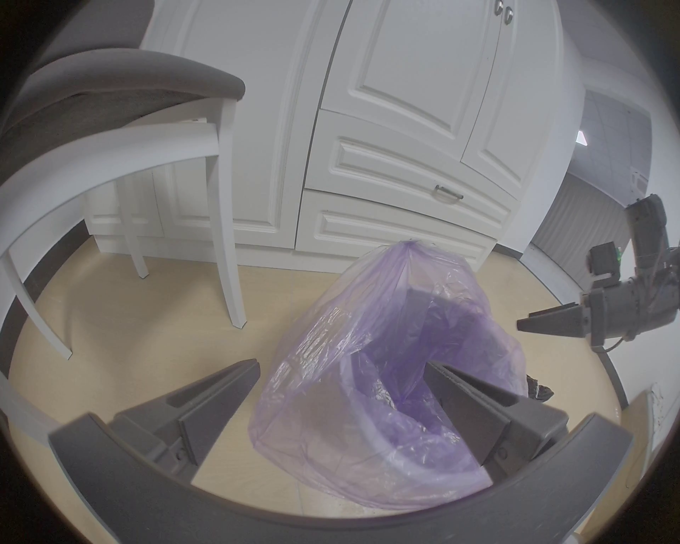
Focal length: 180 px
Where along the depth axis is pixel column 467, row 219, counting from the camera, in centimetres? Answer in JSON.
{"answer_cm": 53.2}
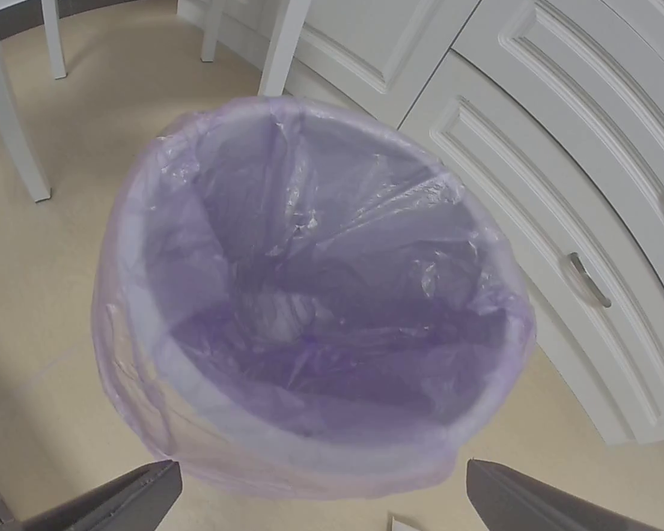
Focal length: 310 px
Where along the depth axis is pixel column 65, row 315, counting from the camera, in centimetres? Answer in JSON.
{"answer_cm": 28.4}
